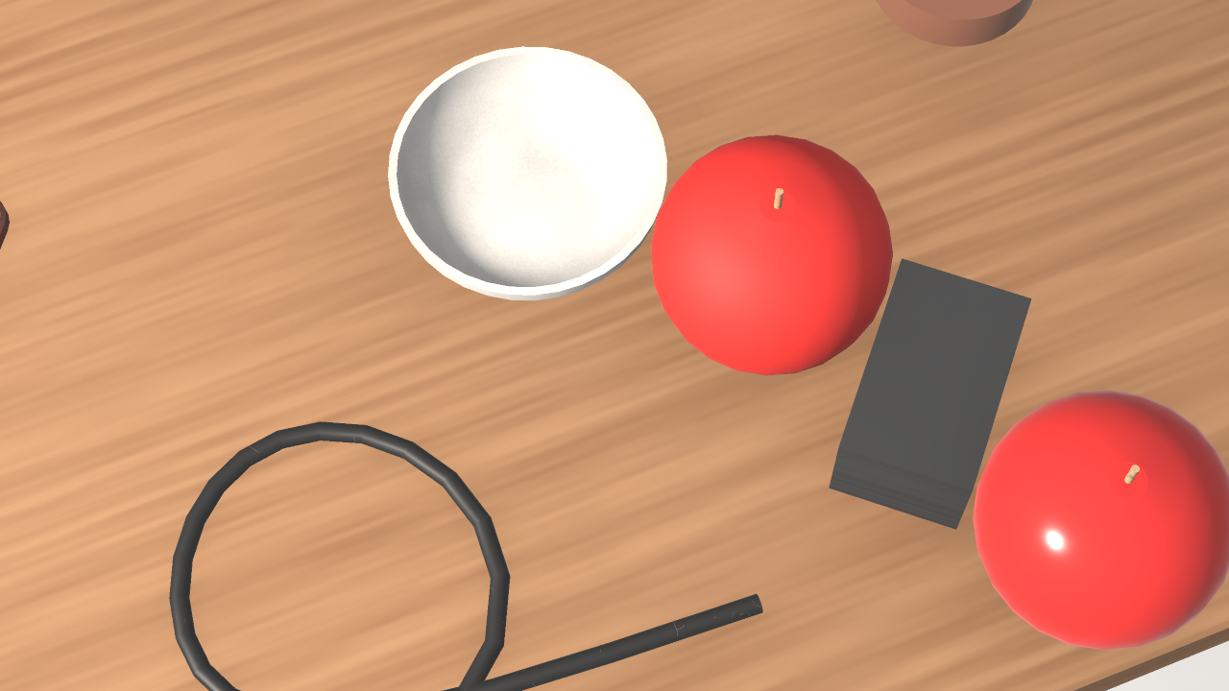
[request] What depth does the camera see the bowl near x=527, y=173 at? Round it.
[reply] 0.81 m.
[request] distance camera the block near x=929, y=393
Round it.
[reply] 0.73 m.
[request] Estimate the distance that separates the bowl near x=527, y=173 and the block near x=929, y=393. Round it.
[reply] 0.17 m.
